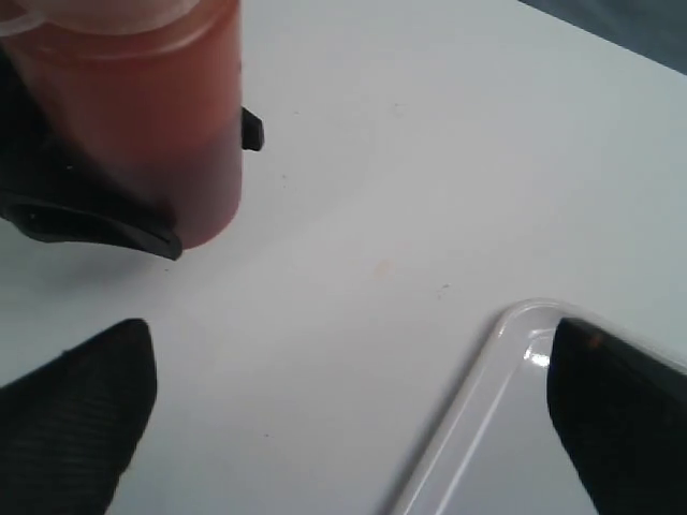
In the image, the sideways direction away from the bottle seen at [134, 79] for the gripper is right.
direction to move the bottle seen at [134, 79] to reach the white tray seen at [495, 460], left or right: right
In image terms, the vertical direction the white tray seen at [495, 460] must move to reach the bottle seen at [134, 79] is up.
toward the white tray seen at [495, 460], the camera-relative depth direction for the bottle seen at [134, 79]: farther
